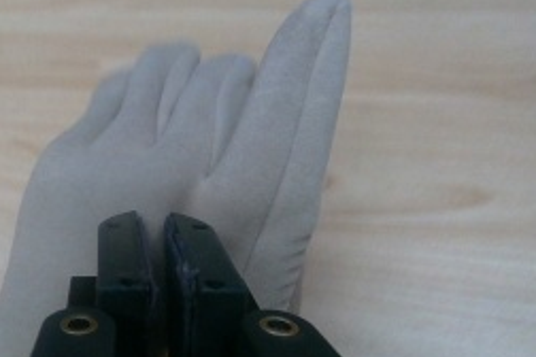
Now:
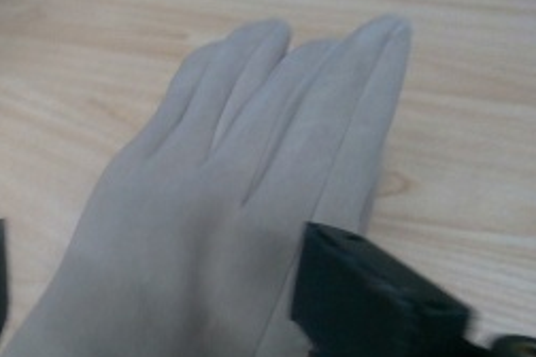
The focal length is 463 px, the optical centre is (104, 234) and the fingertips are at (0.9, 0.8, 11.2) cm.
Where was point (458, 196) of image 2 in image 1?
[373, 185]
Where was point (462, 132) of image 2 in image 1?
[366, 125]
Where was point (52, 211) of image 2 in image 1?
out of view
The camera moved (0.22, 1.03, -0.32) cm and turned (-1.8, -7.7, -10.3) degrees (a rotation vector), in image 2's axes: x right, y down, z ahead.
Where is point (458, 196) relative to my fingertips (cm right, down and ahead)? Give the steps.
Match in image 1: (373, 185)
Lens distortion: small
With the camera's turn undone = (373, 185) rotated by (1.8, 7.7, 10.3) degrees = (471, 225)
Shift in y = 225 - 196 = 29 px
Pixels from centre = 225 - 234 = -9 px
Depth = (focal length * move down - pixels from centre * move ahead) / shift = (463 * 1.03 - (-9) * (-0.32)) / 29 = (476.89 - 2.88) / 29 = 474.01 / 29 = 16.3 cm
Right of the camera: about 12.6 cm
Down from the camera: about -1.4 cm
From the fingertips = (right, down, depth) - fingertips = (12.6, -1.4, 16.3) - (0.9, 0.8, 11.2) = (11.7, -2.2, 5.1) cm
Would the fingertips close on that exact spot? no
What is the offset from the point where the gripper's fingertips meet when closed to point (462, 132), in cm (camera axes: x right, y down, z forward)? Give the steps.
Match in image 1: (366, 125)
Lens distortion: small
With the camera's turn undone = (366, 125) rotated by (1.8, 7.7, 10.3) degrees = (476, 158)
Shift in y = 158 - 132 = 26 px
Pixels from centre = 158 - 234 = -76 px
Depth = (focal length * move down - pixels from centre * move ahead) / shift = (463 * 1.03 - (-76) * (-0.32)) / 26 = (476.89 - 24.32) / 26 = 452.57 / 26 = 17.4 cm
Right of the camera: about 13.6 cm
Down from the camera: about -3.9 cm
From the fingertips = (right, down, depth) - fingertips = (13.6, -3.9, 17.4) - (0.9, 0.8, 11.2) = (12.7, -4.7, 6.2) cm
Would the fingertips close on that exact spot? no
